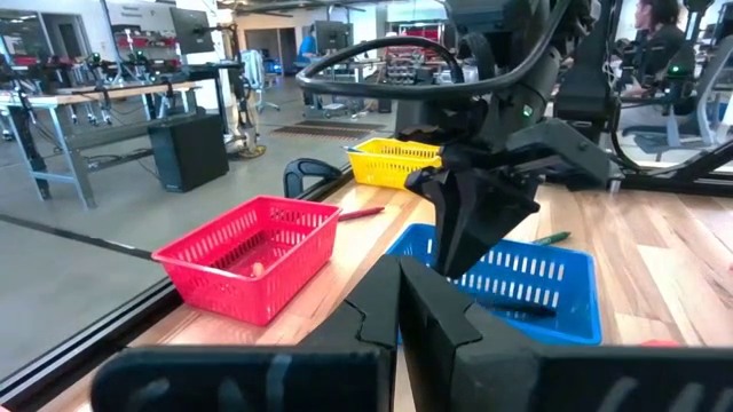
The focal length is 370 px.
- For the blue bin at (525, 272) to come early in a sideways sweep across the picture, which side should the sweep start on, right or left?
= right
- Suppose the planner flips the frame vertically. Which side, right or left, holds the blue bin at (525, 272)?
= right
